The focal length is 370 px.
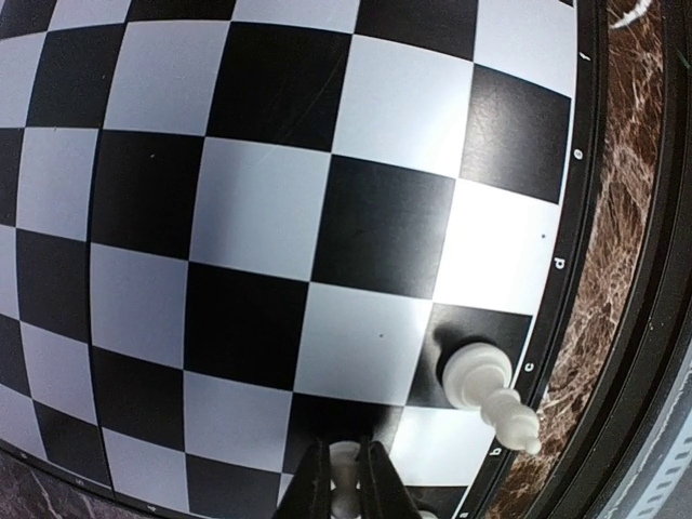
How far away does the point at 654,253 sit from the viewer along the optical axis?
0.11 meters

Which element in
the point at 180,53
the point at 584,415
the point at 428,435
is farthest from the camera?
the point at 584,415

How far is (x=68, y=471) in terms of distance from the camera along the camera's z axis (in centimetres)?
10.4

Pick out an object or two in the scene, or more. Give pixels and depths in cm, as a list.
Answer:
- board [261,207]: 8.8 cm

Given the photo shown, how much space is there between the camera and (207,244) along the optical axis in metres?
0.09

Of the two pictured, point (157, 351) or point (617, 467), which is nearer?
point (157, 351)

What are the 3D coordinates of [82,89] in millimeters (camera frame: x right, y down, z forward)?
(-72, -49, 80)

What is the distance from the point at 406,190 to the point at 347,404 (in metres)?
0.06

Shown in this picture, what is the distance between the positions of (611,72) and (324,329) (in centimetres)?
13.4

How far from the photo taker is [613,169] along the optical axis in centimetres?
10.4

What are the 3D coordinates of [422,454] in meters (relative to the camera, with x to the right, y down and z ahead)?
(0.026, 0.060, 0.102)

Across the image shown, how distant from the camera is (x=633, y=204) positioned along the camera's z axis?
0.347ft

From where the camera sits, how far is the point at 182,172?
8.6 centimetres

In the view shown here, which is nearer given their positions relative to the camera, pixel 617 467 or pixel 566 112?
pixel 566 112

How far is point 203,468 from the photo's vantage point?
0.10 meters

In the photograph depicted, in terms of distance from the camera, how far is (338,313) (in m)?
0.09

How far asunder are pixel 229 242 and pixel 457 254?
57 mm
